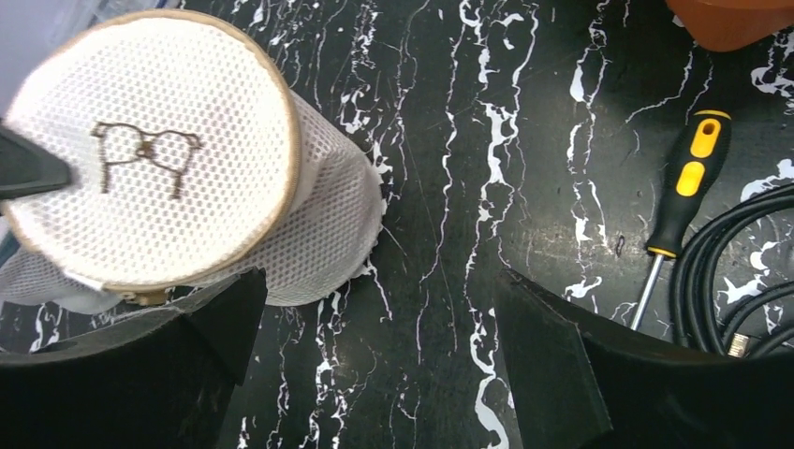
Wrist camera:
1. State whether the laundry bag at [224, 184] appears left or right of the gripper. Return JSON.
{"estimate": "left"}
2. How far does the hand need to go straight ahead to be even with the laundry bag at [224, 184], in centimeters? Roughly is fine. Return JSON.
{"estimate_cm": 8}
